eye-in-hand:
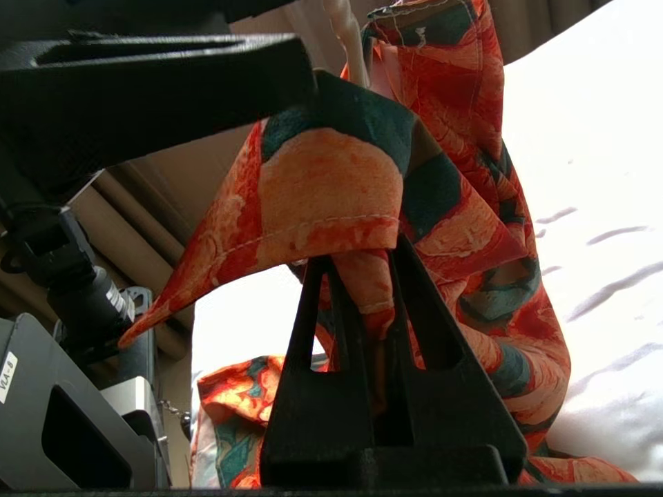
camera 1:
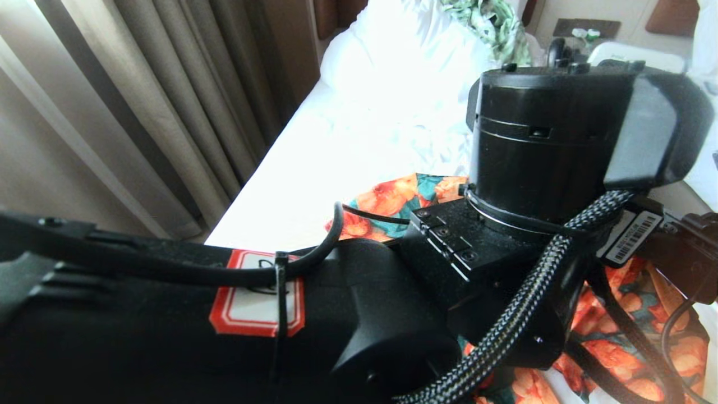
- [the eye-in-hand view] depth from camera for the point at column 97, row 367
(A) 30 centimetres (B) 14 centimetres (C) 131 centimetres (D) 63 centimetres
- D
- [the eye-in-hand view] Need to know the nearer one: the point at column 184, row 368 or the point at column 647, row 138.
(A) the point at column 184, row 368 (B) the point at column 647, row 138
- B
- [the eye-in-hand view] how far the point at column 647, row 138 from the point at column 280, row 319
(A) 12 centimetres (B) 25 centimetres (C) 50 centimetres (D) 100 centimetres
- C
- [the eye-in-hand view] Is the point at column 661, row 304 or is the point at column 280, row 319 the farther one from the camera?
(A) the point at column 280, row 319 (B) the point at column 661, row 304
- A
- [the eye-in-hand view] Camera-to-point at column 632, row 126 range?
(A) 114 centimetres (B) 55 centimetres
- B
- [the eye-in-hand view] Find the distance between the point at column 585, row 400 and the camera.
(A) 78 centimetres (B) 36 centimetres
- B
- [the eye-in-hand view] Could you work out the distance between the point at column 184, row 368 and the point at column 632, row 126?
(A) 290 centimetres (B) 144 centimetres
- B
